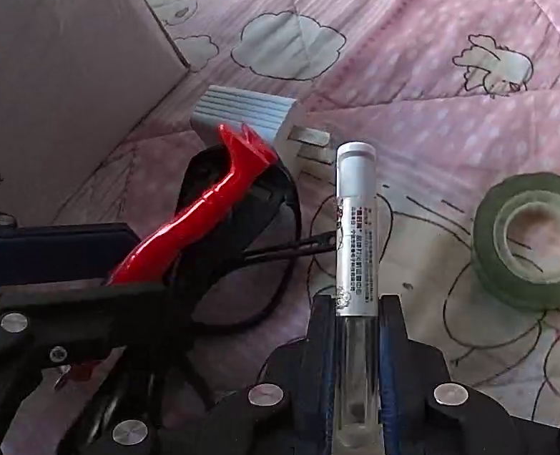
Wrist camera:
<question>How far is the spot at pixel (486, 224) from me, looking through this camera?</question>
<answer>I'd say 14 centimetres.</answer>
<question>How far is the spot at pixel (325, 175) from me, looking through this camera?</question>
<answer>I'd say 17 centimetres.</answer>
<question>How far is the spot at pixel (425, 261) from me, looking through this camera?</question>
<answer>I'd say 15 centimetres.</answer>
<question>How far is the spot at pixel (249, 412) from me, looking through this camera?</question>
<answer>I'd say 8 centimetres.</answer>
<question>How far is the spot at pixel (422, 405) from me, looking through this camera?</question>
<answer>I'd say 7 centimetres.</answer>
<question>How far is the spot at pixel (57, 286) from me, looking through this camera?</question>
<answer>I'd say 18 centimetres.</answer>
